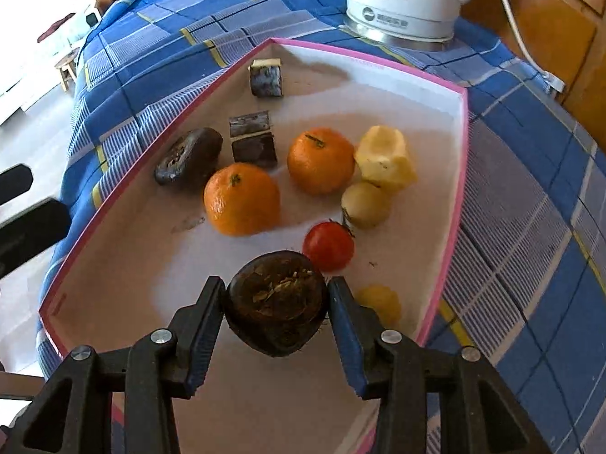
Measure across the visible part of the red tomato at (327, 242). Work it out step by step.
Real size ≈ 2.6 cm
Edge pixels: (312, 227), (348, 263)
Size in pixels = √((348 - 312)² + (263 - 227)²) = 51 px
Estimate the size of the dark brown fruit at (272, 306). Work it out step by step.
Real size ≈ 4.3 cm
Edge pixels: (240, 339), (314, 265)
Size in pixels = √((314 - 240)² + (339 - 265)²) = 105 px
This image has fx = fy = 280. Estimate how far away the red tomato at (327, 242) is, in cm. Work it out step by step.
Distance from the camera = focal length · real size / size in pixels = 280 · 2.6 / 51 = 14.3 cm
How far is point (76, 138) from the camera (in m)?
0.223
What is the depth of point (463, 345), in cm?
11.8
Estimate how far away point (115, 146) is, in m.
0.226
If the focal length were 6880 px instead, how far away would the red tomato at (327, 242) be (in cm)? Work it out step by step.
Distance from the camera = focal length · real size / size in pixels = 6880 · 2.6 / 51 = 350.7 cm
